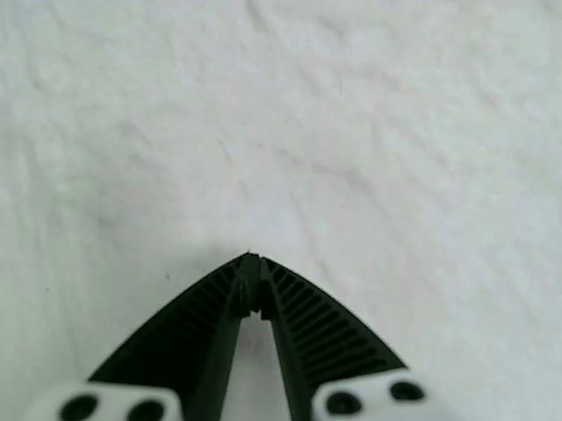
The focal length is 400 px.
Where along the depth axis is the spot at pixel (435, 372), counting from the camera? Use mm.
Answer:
Estimated at 124 mm.
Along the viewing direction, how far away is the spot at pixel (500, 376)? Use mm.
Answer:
The camera is 119 mm from the spot at pixel (500, 376).
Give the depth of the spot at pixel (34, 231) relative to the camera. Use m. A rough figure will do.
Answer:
Depth: 0.17 m.
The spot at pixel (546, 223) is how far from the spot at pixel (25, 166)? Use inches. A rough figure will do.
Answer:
It's about 8 in.
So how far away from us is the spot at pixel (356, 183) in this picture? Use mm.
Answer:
I'd estimate 134 mm.
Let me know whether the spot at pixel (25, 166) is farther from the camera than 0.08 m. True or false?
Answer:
true
